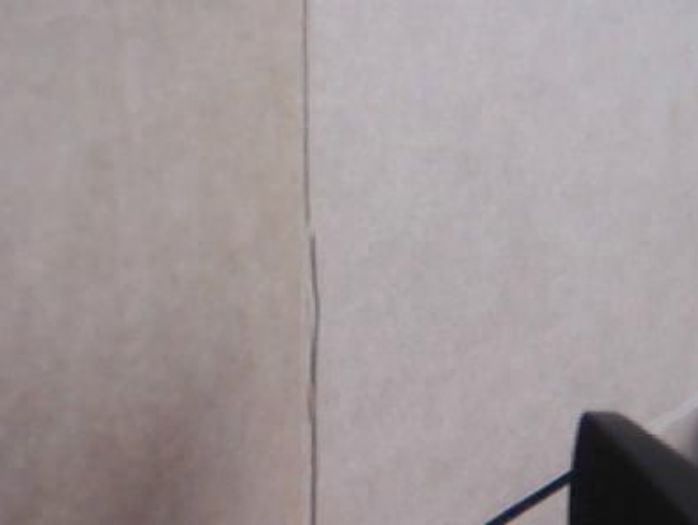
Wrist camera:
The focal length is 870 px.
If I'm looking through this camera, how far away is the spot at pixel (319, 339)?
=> Around 6.8 inches
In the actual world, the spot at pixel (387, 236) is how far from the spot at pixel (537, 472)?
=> Around 4.1 inches
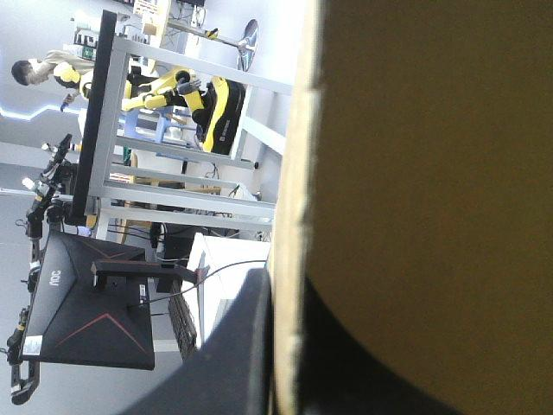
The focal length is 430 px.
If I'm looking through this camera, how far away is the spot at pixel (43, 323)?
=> Around 53.8 inches
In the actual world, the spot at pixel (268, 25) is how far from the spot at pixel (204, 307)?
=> Around 93.8 inches
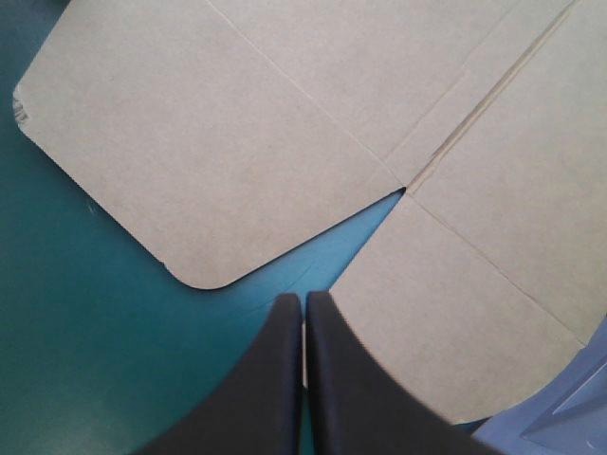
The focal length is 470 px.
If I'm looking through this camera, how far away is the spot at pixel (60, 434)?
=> Around 7.2 inches
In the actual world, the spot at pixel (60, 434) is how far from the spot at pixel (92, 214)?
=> Around 3.4 inches
